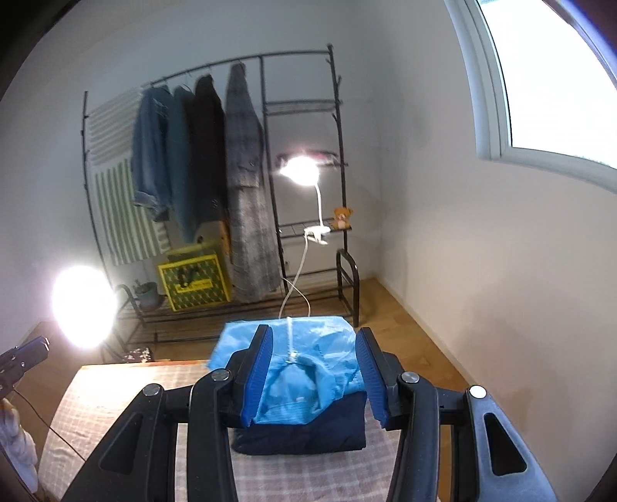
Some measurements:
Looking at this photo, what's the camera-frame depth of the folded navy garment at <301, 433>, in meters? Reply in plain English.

Roughly 0.380 metres from the viewpoint.

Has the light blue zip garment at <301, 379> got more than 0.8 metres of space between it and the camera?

Nope

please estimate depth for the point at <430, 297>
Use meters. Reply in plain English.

1.133 metres, roughly.

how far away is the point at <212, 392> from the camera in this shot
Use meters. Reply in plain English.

Looks like 0.068 metres.

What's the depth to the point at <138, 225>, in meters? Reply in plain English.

It's about 0.974 metres away.

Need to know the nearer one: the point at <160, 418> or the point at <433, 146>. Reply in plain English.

The point at <160, 418>.

